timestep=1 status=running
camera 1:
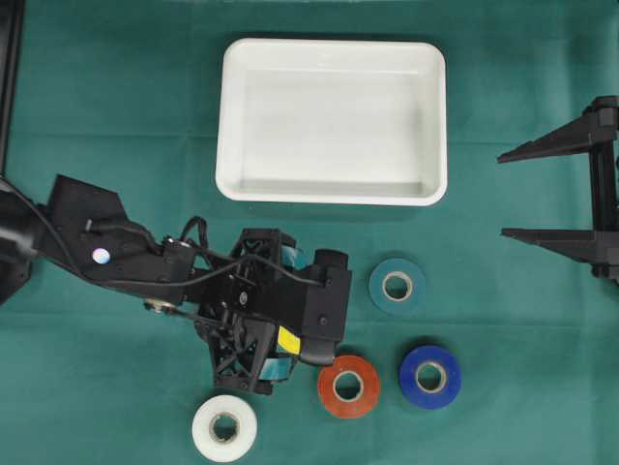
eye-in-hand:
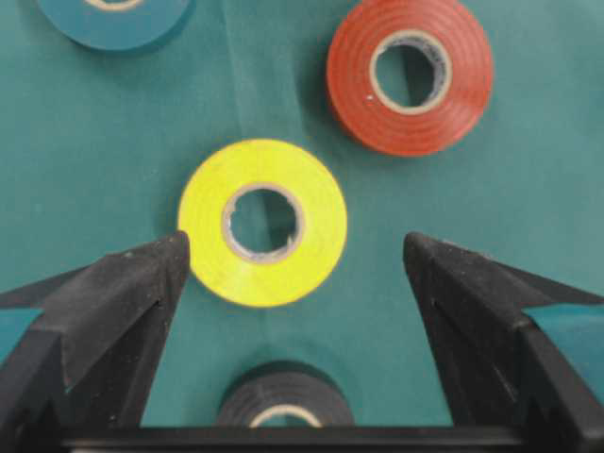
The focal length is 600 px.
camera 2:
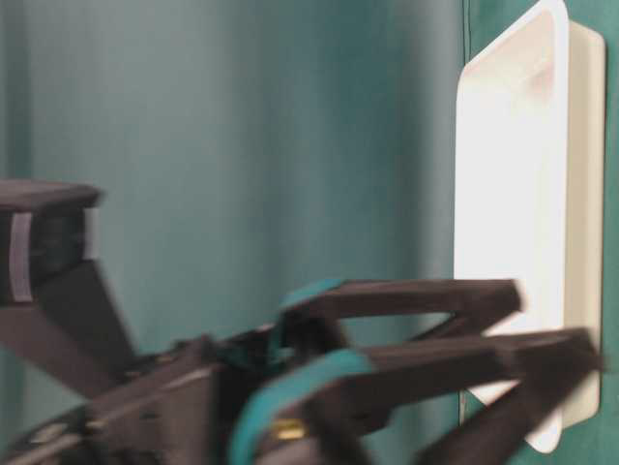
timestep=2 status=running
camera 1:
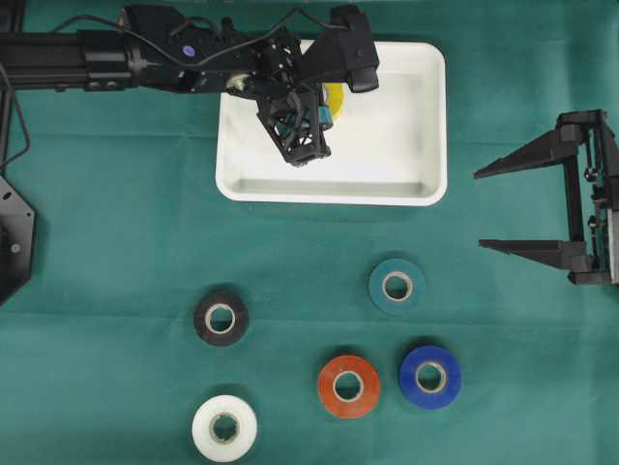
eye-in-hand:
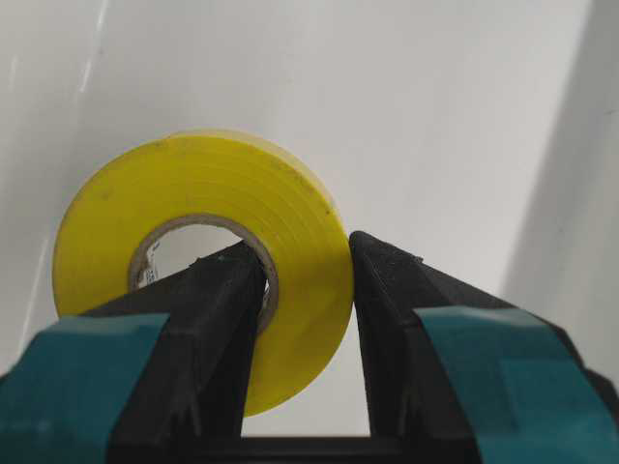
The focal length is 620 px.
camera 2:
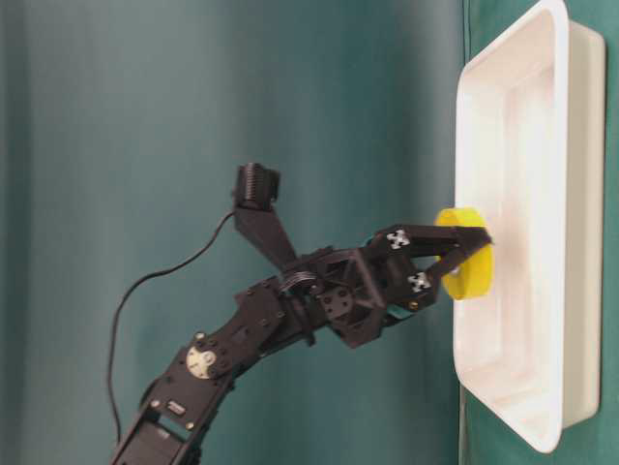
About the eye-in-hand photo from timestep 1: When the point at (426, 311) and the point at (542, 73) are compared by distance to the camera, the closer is the point at (426, 311).
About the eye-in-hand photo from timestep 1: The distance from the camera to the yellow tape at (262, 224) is 29 cm.
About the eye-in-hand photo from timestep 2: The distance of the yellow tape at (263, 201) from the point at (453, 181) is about 11 cm.
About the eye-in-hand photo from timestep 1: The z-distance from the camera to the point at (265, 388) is 28 cm.
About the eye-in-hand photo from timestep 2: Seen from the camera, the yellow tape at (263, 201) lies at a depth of 13 cm.
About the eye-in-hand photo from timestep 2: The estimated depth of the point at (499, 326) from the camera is 9 cm.
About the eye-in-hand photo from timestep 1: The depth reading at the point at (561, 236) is 29 cm.
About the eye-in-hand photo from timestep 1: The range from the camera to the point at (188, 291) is 29 cm.
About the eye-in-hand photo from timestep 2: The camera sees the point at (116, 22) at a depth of 22 cm.
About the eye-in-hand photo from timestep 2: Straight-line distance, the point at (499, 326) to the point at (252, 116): 15 cm.
